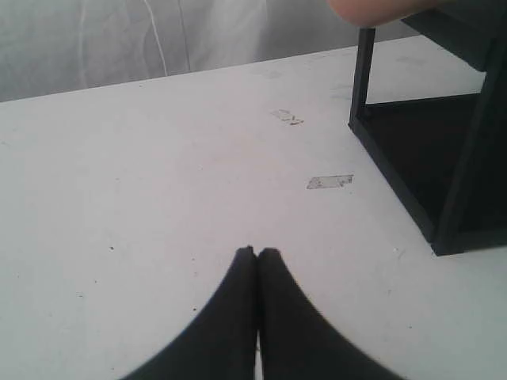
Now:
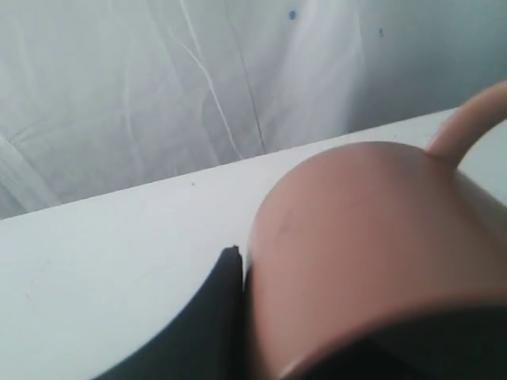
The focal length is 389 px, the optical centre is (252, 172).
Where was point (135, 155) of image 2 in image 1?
[81, 76]
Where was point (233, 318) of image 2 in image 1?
on the gripper
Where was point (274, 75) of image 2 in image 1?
[202, 19]
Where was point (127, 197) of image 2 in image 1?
[82, 93]
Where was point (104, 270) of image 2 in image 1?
[71, 126]
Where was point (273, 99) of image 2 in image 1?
[201, 39]
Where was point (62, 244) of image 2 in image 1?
[27, 117]
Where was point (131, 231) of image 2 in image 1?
[91, 108]
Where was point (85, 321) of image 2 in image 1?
[62, 148]
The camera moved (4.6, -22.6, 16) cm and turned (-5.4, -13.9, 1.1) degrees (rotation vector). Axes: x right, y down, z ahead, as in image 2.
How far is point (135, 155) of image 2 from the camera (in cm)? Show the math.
Same point in image 1: (81, 76)
Lens distortion: small
Without the rotation = (81, 76) rotated by (5.4, 13.9, -1.1) degrees = (180, 47)
Shift in y = 47 − 155 = -108 px
Pixels from centre = 47 − 172 = -125 px
Depth = (focal length × move down − pixels from centre × move ahead) / shift = (389 × (-22.6) − (-125) × 16) / (-108) = (-8791.4 − (-2000)) / (-108) = -6791.4 / (-108) = 62.9 cm
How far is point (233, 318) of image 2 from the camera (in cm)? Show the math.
Same point in image 1: it moves with the camera, so can't triangulate
Depth by eye ≈ 7.9 cm
